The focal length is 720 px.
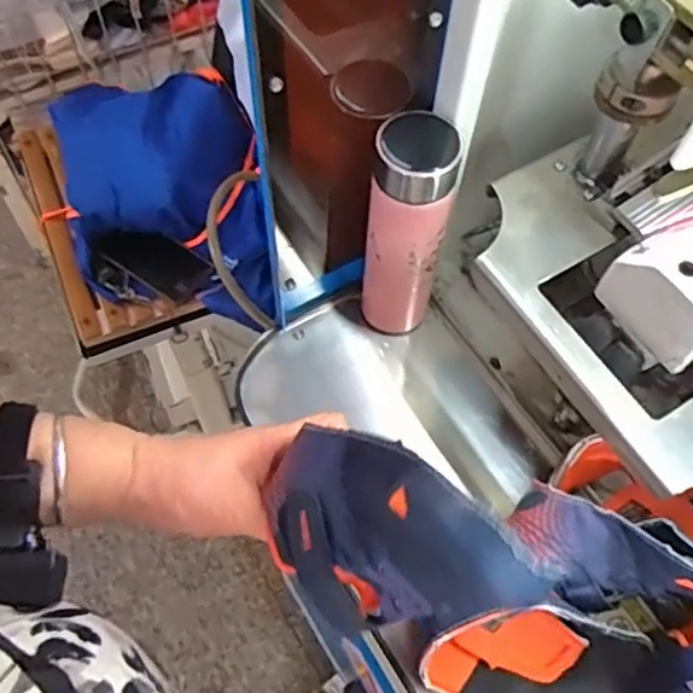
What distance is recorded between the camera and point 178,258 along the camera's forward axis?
3.399ft

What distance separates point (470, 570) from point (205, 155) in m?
0.768

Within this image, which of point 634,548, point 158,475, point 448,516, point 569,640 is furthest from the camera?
point 569,640

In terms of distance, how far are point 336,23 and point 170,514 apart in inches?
18.17

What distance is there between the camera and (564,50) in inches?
22.56

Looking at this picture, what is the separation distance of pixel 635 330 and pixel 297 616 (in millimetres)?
982

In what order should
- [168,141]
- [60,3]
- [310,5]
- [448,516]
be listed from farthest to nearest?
[60,3], [168,141], [310,5], [448,516]

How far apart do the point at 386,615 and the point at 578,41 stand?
18.08 inches

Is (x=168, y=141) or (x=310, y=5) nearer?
(x=310, y=5)

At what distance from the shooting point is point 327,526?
36.6cm

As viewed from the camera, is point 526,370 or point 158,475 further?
point 526,370

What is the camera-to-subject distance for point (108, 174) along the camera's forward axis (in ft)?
3.105

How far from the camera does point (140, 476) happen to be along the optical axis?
0.409m

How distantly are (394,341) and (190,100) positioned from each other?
47.9 centimetres

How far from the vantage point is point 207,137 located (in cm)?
94.5

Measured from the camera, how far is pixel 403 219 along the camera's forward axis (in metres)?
0.549

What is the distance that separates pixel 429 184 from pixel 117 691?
372mm

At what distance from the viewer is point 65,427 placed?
423 mm

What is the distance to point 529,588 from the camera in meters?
0.286

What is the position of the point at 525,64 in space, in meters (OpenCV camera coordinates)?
(0.146, -0.230, 0.583)

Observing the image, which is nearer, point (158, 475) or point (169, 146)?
point (158, 475)

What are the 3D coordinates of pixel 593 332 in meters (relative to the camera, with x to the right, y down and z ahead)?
(0.184, -0.010, 0.532)

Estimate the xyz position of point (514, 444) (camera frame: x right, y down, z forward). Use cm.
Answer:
(15.3, 8.9, 65.1)
